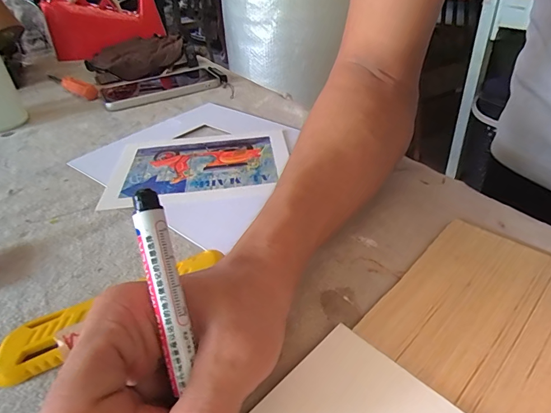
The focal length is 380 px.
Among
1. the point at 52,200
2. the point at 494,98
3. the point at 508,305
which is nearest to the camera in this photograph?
the point at 508,305

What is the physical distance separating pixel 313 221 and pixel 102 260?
15.2cm

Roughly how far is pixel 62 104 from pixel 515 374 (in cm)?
59.6

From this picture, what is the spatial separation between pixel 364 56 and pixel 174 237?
0.198 meters

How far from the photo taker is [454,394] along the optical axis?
0.174 meters

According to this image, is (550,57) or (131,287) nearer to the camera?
(131,287)

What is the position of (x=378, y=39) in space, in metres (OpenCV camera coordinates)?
(0.074, -0.121, 0.277)

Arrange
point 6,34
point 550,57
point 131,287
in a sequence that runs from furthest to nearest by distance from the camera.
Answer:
point 6,34
point 550,57
point 131,287

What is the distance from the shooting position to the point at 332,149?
25.6 centimetres

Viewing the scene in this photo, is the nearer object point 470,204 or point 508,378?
point 508,378

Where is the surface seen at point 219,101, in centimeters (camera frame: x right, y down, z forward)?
(-7.4, -13.8, 50.5)

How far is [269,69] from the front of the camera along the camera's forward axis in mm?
1320

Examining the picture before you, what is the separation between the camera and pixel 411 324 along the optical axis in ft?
0.676

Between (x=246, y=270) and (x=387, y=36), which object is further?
(x=387, y=36)

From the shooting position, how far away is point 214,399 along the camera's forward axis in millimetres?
117

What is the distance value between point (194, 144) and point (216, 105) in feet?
0.371

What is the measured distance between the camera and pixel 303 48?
49.16 inches

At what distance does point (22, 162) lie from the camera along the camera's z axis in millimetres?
395

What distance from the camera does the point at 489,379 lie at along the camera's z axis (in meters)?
0.179

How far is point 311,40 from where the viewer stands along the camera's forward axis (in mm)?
1233

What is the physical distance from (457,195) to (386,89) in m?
0.098

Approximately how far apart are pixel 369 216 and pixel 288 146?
0.131 metres

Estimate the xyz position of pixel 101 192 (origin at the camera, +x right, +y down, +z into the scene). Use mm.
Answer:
(-152, -12, 335)
